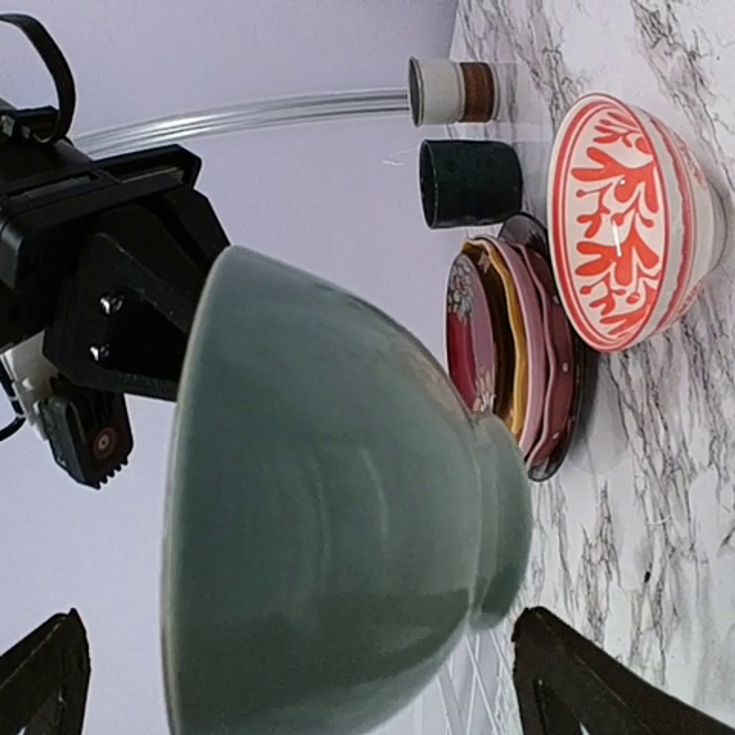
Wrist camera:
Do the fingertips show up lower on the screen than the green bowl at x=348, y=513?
Yes.

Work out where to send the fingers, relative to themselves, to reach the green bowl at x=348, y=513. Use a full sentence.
The fingertips need to go 0.7 cm right, 3.7 cm up and 0.2 cm back.

